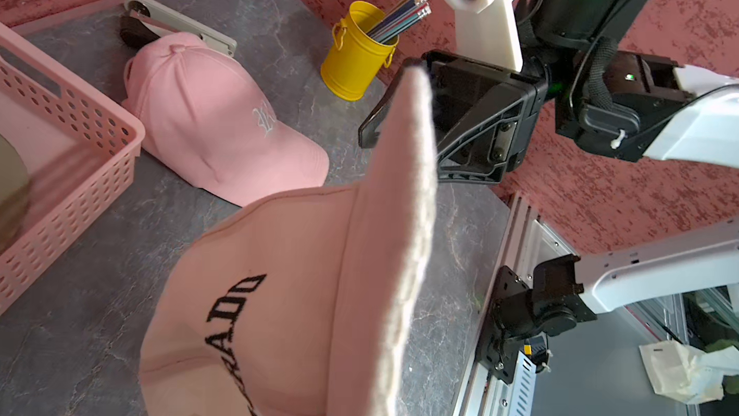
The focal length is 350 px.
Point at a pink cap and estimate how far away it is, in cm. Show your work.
Pixel: (214, 116)
Opposite edges: (176, 172), (259, 89)
Span in the image = √((259 - 176)² + (172 - 89)²) = 117 px
Real span ≈ 13.8 cm
Distance = focal length · real span / span in the image = 350 · 13.8 / 117 = 41.3 cm
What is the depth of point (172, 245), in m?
0.405
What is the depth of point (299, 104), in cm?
59.2
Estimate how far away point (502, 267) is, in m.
0.648
